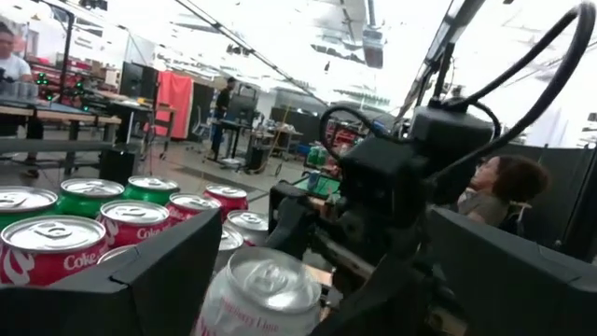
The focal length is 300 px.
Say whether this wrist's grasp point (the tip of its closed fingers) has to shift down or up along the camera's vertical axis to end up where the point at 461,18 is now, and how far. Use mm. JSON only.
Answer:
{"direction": "up", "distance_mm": 1183}

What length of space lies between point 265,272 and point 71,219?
0.157m

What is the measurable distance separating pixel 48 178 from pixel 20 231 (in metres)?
3.797

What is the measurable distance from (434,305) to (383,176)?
0.283 ft

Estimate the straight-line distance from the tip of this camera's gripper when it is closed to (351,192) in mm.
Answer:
128

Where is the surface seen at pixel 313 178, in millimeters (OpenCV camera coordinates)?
(92, 55, 2059)

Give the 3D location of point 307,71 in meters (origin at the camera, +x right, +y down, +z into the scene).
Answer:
(0.120, -1.712, 5.215)

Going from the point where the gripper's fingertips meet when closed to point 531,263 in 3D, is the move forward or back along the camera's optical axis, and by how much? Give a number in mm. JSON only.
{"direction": "back", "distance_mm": 44}

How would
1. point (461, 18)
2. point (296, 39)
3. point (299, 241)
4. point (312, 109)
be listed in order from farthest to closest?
1. point (312, 109)
2. point (296, 39)
3. point (461, 18)
4. point (299, 241)

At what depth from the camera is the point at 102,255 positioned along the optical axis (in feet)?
0.668

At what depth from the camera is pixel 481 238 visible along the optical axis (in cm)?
8.0

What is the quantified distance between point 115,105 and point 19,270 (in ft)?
12.892

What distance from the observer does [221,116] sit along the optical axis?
5.306m

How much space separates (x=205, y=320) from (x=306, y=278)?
0.058 metres

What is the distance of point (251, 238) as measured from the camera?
286 mm

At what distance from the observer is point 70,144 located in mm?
2920

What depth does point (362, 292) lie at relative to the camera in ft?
0.571

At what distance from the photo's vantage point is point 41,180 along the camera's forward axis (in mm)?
3033

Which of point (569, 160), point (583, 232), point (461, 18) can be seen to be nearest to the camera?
point (583, 232)

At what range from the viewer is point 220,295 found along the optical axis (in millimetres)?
152

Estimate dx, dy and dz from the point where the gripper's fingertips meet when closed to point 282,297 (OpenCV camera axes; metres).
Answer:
(-0.019, 0.045, 0.043)

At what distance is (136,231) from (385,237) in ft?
0.636

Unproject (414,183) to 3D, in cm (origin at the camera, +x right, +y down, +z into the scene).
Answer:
(7.8, 0.9, 20.7)

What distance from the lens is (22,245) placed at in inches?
6.85

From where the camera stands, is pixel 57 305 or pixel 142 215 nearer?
pixel 57 305

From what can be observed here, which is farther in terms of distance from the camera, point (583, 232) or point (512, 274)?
point (583, 232)

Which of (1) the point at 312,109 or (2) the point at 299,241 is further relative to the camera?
(1) the point at 312,109
